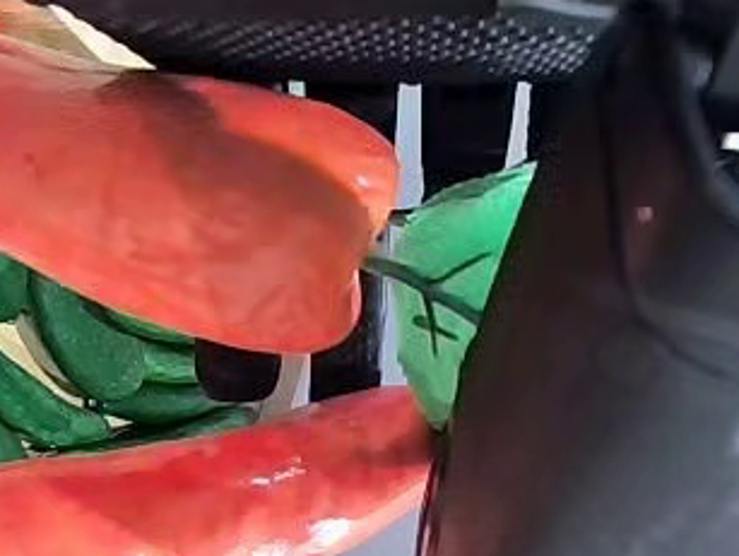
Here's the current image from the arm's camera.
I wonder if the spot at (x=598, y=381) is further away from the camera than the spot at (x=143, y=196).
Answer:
No.
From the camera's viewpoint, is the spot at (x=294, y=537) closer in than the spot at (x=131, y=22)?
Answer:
No.
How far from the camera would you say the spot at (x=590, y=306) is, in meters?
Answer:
0.063 m.
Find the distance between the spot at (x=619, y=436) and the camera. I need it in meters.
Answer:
0.067 m.
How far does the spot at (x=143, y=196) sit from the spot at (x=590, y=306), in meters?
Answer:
0.055 m.
